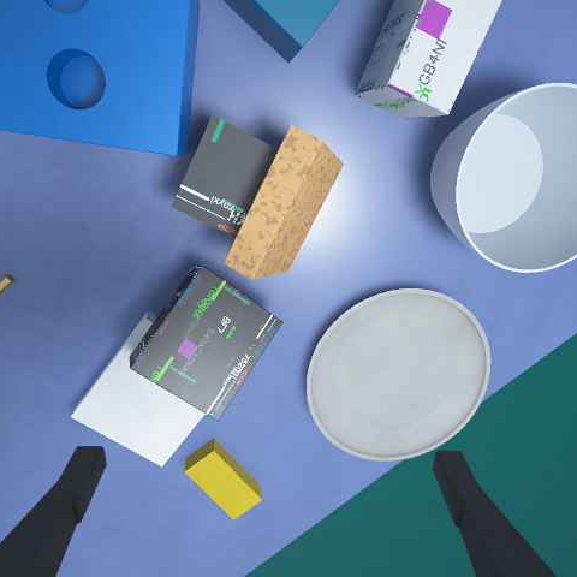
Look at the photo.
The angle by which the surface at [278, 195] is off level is 26 degrees.
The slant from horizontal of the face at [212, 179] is 0 degrees.
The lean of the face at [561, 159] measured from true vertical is 15 degrees.
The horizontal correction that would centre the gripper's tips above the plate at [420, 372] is 0.136 m.
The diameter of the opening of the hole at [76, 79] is 0.025 m.
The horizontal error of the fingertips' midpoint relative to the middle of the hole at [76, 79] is 0.137 m.
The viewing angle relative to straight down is 19 degrees.
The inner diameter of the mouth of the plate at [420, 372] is 0.133 m.
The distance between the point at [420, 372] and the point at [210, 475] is 0.172 m.
